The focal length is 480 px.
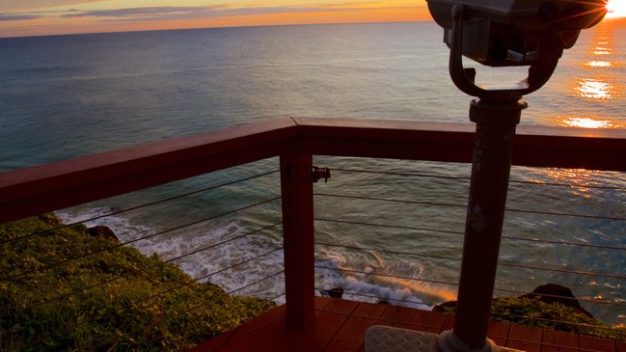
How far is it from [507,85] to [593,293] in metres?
11.5

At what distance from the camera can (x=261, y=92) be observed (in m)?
39.0

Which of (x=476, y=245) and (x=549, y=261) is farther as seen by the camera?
(x=549, y=261)

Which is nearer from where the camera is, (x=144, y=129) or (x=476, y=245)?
(x=476, y=245)

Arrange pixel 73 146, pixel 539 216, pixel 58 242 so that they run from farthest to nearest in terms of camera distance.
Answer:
pixel 73 146, pixel 539 216, pixel 58 242

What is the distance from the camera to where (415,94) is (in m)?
36.4

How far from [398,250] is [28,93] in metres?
40.5

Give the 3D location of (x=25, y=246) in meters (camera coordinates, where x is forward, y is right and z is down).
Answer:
(6.95, -4.44, 1.08)

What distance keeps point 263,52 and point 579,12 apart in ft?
259

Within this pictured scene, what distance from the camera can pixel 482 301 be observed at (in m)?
1.50

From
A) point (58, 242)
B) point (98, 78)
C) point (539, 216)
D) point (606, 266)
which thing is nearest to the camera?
point (58, 242)

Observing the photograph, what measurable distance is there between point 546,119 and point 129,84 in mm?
35250

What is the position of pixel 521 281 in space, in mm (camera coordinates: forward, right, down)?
(10998, 4609, 2370)

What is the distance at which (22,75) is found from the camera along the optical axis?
54144 mm

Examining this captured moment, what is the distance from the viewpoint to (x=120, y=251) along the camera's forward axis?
805 cm

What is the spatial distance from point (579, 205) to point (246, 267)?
12.0 metres

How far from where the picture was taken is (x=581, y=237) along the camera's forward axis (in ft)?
46.5

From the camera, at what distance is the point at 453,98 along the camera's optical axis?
34.1 m

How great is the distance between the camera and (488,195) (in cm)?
138

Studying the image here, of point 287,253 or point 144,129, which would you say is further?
point 144,129

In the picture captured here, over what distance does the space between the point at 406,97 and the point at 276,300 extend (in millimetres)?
29013

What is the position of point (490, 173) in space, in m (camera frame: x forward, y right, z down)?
(1.36, 0.48, 0.00)

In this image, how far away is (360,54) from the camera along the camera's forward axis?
227 feet
